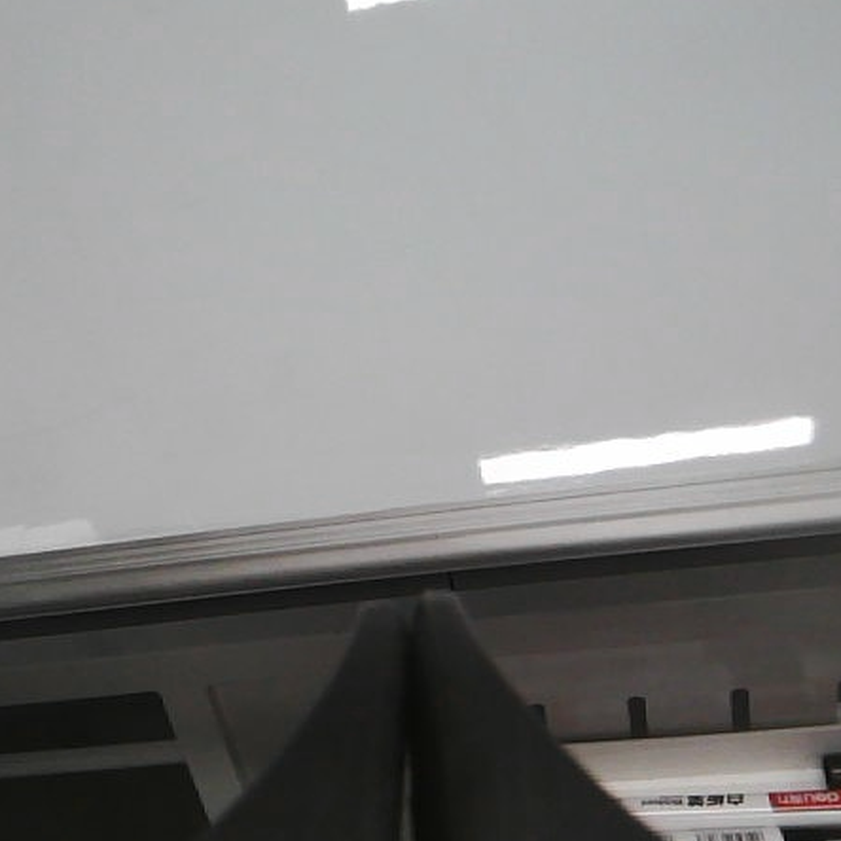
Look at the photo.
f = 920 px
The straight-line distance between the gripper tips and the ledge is 17.8cm.
